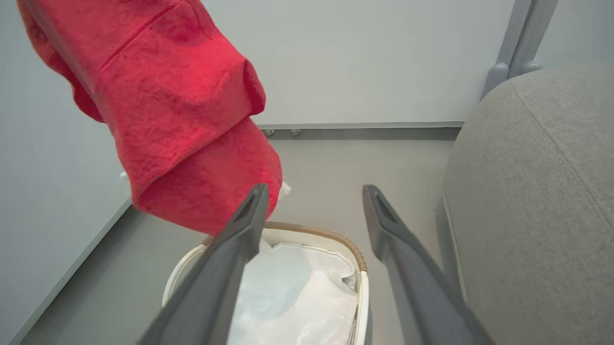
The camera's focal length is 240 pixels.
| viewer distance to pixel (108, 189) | 0.651 m |
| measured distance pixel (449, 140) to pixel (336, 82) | 0.419 m |
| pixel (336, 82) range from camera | 0.685 m |
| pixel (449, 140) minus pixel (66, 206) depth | 0.213 m |
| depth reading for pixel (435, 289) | 0.061 m |
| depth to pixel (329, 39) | 0.604 m |
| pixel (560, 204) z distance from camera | 0.199 m |
